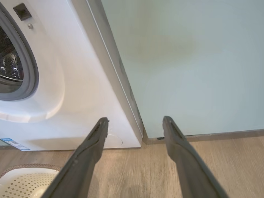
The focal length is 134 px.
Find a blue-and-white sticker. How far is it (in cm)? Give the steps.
Location: (15, 143)
Edges: (3, 138), (28, 151)
Span in pixels = sqrt((28 - 3)**2 + (151 - 138)**2) = 28 px
Real span ~ 12.1 cm
Depth = focal length * real span / span in pixels = 134 * 12.1 / 28 = 57.9 cm
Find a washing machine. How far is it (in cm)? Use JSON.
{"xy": [73, 82], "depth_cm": 28.3}
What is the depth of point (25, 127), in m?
0.45
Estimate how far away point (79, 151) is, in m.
0.07
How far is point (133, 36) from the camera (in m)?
0.21
